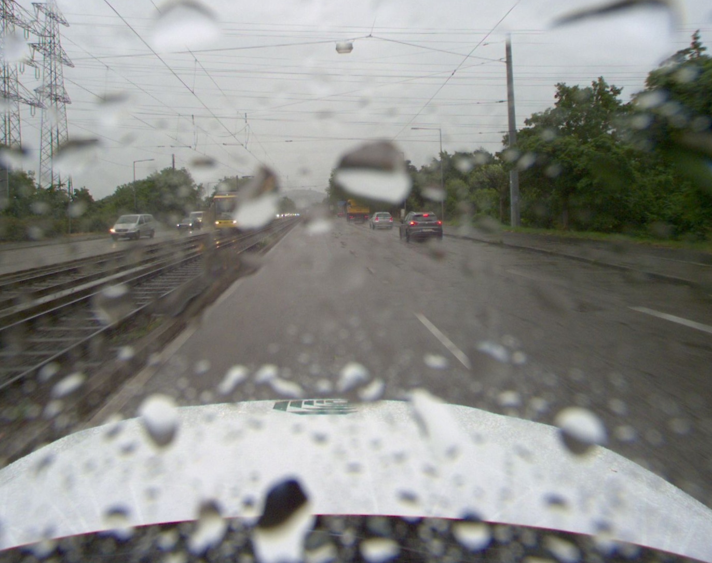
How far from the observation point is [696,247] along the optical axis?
1527 cm

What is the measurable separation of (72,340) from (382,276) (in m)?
6.78

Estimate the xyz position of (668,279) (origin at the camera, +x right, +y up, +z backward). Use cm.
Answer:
(620, 12, -1090)

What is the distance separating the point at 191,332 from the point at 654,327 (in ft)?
18.9

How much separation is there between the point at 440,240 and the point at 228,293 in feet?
52.7

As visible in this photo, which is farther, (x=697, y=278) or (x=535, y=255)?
(x=535, y=255)

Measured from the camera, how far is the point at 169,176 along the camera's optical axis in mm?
70678

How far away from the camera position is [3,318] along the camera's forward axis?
7636 millimetres

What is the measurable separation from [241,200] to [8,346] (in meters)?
34.3

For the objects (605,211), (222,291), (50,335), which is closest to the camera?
(50,335)

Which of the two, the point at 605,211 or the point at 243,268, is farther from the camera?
the point at 605,211

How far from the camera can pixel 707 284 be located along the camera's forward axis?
9705 mm

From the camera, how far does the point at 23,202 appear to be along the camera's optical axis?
4321 centimetres

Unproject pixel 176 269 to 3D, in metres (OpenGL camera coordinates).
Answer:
(-5.60, 0.38, -15.14)

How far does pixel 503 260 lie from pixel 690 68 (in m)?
6.94

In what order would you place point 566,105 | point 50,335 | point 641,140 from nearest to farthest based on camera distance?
1. point 50,335
2. point 641,140
3. point 566,105

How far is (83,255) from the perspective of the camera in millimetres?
20463

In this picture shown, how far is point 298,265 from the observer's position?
14219mm

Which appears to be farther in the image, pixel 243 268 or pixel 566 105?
pixel 566 105

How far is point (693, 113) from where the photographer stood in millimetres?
13397

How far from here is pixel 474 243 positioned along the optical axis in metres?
22.9

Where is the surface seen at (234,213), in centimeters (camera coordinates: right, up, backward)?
(-997, 544, -3957)

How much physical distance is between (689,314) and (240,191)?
36566 millimetres
